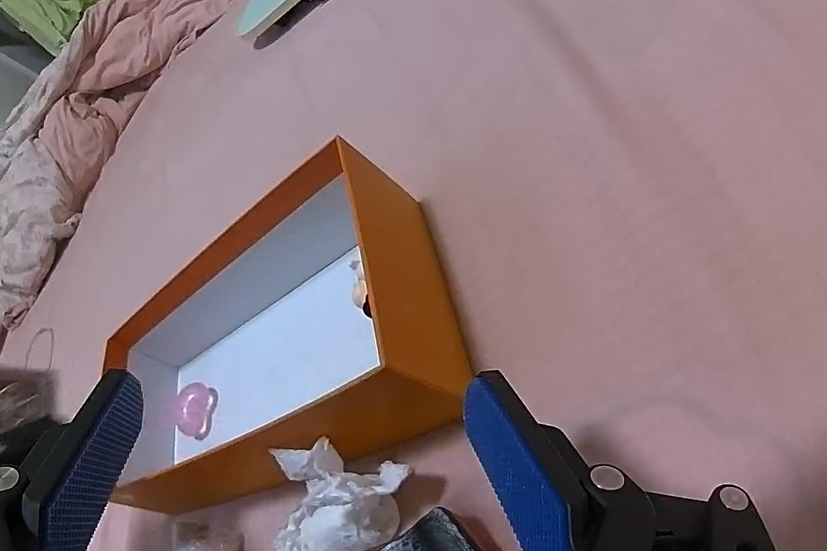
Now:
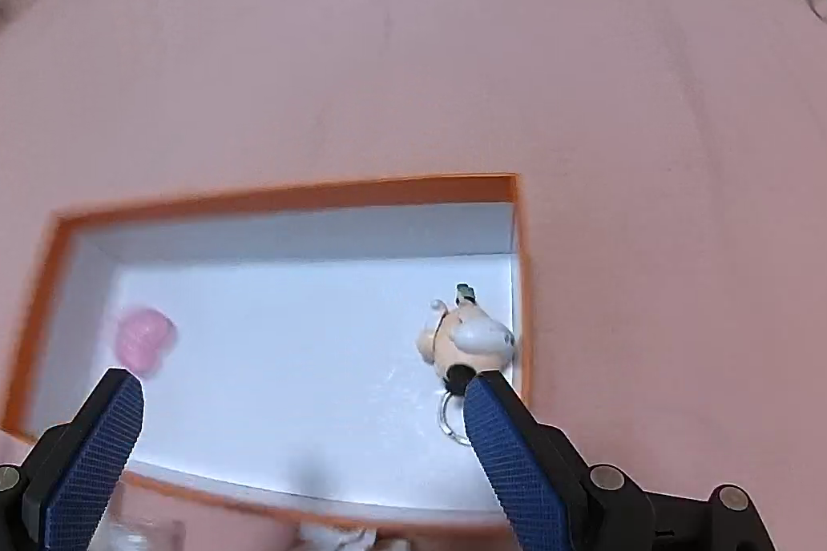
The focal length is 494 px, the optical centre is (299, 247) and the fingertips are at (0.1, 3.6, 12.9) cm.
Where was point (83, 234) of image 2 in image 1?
[133, 348]
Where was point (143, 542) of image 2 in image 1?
out of view
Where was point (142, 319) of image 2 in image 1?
[187, 391]
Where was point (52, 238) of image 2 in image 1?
[109, 357]
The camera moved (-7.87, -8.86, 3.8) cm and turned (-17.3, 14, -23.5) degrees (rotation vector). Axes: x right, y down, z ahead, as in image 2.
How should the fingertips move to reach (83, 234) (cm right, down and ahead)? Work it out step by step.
Same point in image 1: (133, 348)
Lens distortion: small
With the camera's turn undone = (133, 348) rotated by (17.3, -14, 23.5) degrees = (-15, 92)
Disparity in y = 92 - 234 = -142 px
Pixels from centre = 92 - 247 = -155 px
Depth = (focal length * move down - pixels from centre * move ahead) / disparity = (494 * (-8.86) - (-155) * 3.8) / (-142) = (-4376.84 - (-589)) / (-142) = -3787.84 / (-142) = 26.7 cm
Right of the camera ~ -12.5 cm
Down from the camera ~ -0.8 cm
From the fingertips = (right, down, depth) - fingertips = (-12.5, -0.8, 26.7) - (0.1, 3.6, 12.9) = (-12.6, -4.4, 13.8) cm
Would the fingertips close on that exact spot? no
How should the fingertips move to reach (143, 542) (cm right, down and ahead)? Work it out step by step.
Same point in image 1: out of view, so can't triangulate
Estimated depth ~ 18.8 cm
Right of the camera ~ -7.2 cm
Down from the camera ~ 13.5 cm
From the fingertips = (right, down, depth) - fingertips = (-7.2, 13.5, 18.8) - (0.1, 3.6, 12.9) = (-7.3, 9.9, 5.9) cm
Would the fingertips close on that exact spot? no
